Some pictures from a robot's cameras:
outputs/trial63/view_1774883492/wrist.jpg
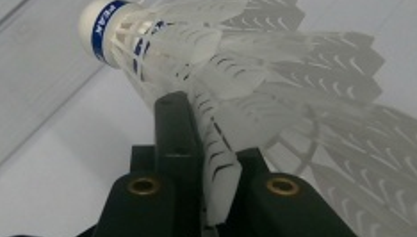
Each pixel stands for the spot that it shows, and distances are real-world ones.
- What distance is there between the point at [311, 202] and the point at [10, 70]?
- Around 24.1cm.
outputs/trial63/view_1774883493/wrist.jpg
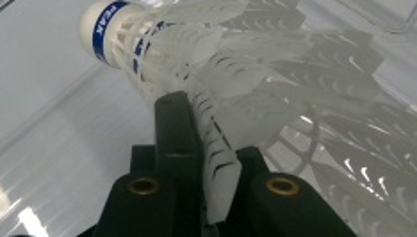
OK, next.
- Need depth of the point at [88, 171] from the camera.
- Around 20.7cm.
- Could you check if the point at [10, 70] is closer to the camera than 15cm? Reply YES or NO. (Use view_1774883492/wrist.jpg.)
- NO.
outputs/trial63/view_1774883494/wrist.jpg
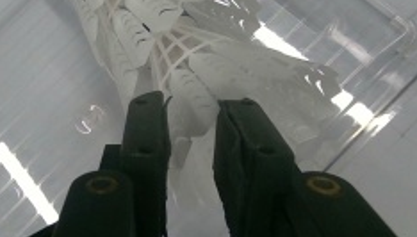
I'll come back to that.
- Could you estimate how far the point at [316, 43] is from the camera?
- Around 17.7cm.
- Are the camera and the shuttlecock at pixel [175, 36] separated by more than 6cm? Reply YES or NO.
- YES.
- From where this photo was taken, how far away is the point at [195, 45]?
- Around 11.6cm.
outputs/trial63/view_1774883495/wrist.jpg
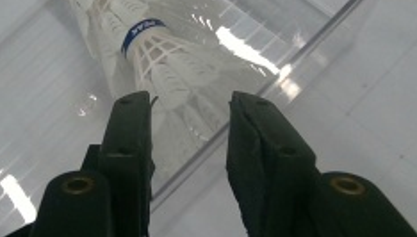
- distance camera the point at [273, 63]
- Around 20.7cm.
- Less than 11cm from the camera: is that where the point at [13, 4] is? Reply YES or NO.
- NO.
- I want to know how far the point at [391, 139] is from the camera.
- Around 19.2cm.
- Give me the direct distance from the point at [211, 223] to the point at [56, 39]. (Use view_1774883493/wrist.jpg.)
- Around 20.8cm.
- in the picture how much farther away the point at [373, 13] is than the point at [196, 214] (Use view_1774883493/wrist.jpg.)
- Around 14.5cm.
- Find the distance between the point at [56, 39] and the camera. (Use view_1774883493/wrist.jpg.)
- Around 24.7cm.
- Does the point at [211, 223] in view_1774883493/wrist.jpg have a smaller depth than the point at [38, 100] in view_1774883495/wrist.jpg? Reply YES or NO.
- YES.
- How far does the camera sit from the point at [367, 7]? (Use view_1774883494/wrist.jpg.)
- Around 18.0cm.
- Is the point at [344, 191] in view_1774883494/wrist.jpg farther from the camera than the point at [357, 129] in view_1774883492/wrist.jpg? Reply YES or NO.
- NO.
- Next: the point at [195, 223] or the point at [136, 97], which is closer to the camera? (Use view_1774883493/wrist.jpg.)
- The point at [195, 223].
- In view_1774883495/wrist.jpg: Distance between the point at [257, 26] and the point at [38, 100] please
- Around 12.8cm.
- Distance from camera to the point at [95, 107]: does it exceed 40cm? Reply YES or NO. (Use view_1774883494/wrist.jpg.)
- NO.
